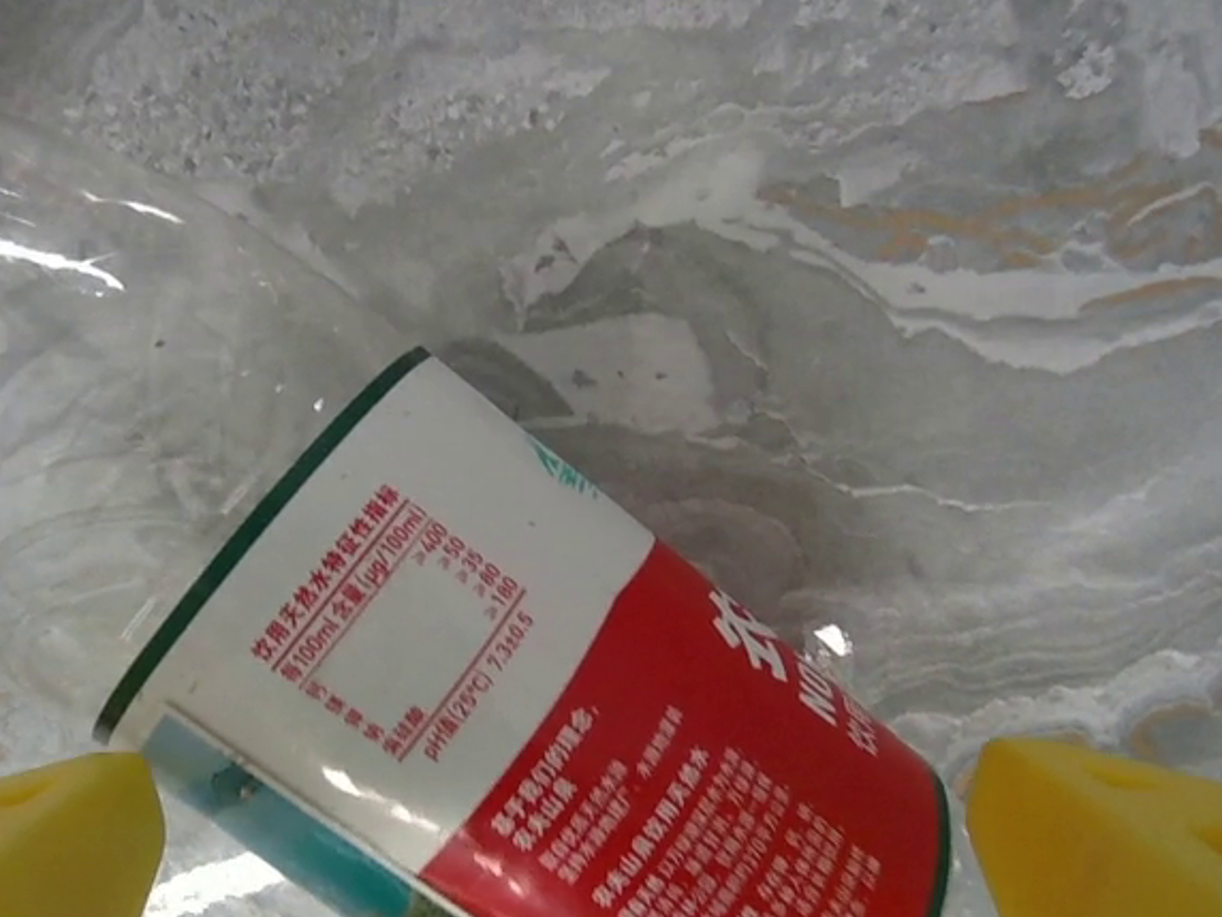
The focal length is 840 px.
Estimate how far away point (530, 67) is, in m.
0.131
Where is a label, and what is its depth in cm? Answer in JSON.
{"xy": [441, 682], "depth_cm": 8.7}
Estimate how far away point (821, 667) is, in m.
0.149
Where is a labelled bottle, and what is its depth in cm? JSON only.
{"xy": [204, 509], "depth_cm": 14.2}
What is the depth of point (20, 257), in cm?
13.5
